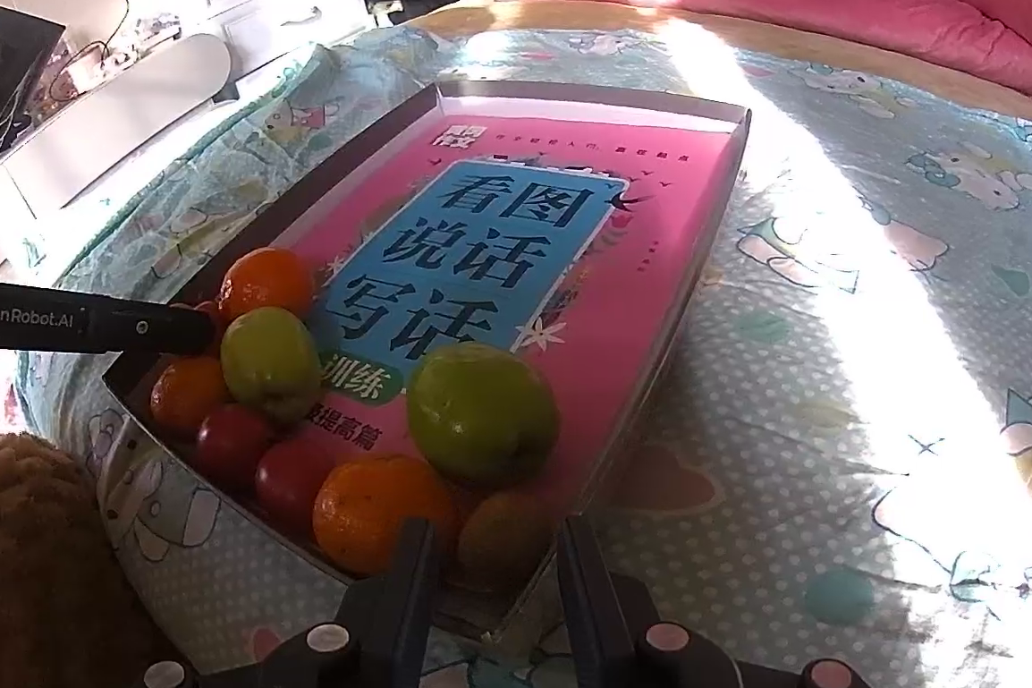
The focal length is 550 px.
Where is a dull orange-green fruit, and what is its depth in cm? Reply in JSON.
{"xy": [502, 534], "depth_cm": 13.9}
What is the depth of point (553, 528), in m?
0.147
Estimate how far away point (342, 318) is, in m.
0.245
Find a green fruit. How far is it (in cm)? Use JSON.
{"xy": [480, 411], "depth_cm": 15.0}
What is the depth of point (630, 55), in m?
0.428
